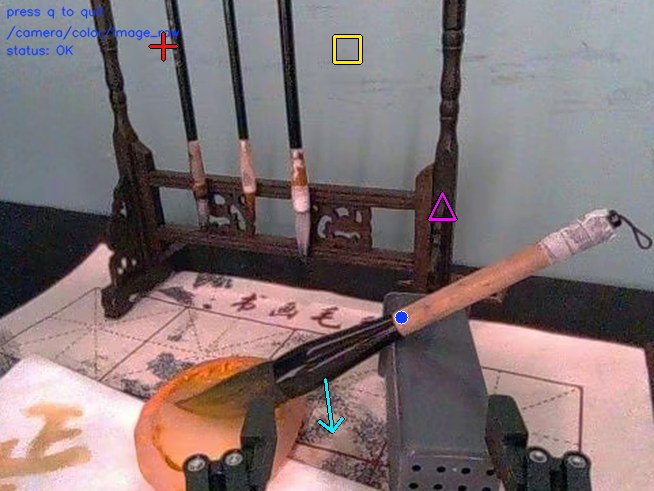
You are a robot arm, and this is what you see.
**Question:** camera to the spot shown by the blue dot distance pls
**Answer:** 259 mm, roughly.

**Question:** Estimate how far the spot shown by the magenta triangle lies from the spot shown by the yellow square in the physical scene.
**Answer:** That's roughly 189 mm.

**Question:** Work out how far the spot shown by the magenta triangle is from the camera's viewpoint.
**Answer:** Close to 339 mm.

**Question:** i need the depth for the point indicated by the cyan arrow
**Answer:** Its depth is about 310 mm.

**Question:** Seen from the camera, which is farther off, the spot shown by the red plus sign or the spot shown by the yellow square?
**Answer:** The spot shown by the red plus sign is deeper.

